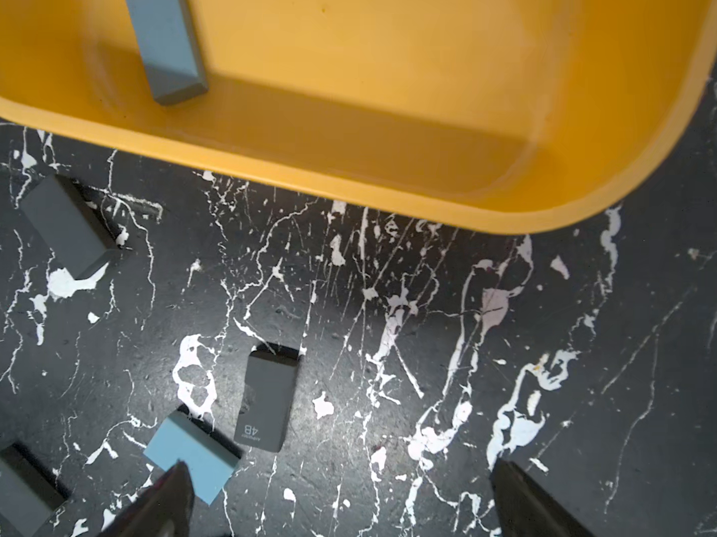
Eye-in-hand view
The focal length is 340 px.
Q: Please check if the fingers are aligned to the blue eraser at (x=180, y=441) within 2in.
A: No.
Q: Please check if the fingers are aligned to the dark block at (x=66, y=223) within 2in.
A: No.
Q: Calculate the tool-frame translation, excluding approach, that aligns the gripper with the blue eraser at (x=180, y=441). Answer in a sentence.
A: The in-plane displacement from the gripper axis to the blue eraser at (x=180, y=441) amounts to 87mm to the left and 56mm down.
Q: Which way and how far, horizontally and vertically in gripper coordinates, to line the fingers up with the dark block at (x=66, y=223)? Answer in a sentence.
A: The alignment correction needed for the dark block at (x=66, y=223) in the gripper's frame is 140mm to the left and 39mm up.
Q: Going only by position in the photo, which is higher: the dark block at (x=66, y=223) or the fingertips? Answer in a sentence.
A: In the photo, the dark block at (x=66, y=223) appears higher than the fingertips.
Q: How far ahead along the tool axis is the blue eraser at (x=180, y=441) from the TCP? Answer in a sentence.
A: Measured along the approach axis, the fingertips are short of the blue eraser at (x=180, y=441) by 60mm.
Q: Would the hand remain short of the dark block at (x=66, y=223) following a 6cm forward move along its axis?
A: Yes.
